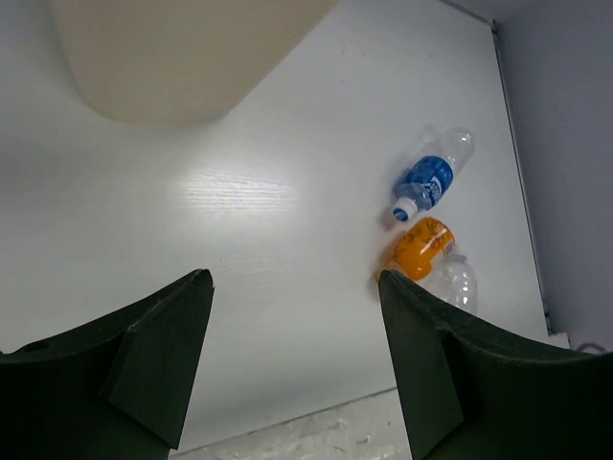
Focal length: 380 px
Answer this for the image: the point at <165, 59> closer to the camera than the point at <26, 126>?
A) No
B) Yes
B
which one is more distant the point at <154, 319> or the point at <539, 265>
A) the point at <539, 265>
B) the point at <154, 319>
A
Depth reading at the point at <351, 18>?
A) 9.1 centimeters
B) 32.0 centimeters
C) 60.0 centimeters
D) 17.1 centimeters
C
